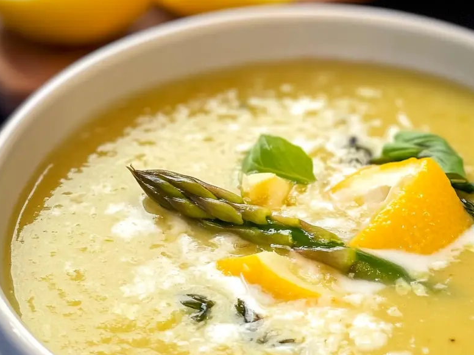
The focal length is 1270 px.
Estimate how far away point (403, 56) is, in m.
0.372
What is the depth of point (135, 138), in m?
0.342
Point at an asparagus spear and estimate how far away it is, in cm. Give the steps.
Location: (262, 224)
Opposite edges: (130, 169), (409, 281)
Apparent size = sqrt((409 - 130)**2 + (281 - 169)**2) = 301 px
Actual size ~ 7.1 cm
Depth = focal length * actual size / apparent size = 1270 * 7.1 / 301 = 30.0 cm
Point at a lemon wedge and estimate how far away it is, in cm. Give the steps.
Location: (417, 212)
Opposite edges: (361, 248), (454, 189)
Apparent size = sqrt((454 - 361)**2 + (248 - 189)**2) = 110 px
Actual size ~ 2.6 cm
Depth = focal length * actual size / apparent size = 1270 * 2.6 / 110 = 30.0 cm
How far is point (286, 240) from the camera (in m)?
0.298
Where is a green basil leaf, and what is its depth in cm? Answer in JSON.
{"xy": [428, 150], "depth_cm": 32.1}
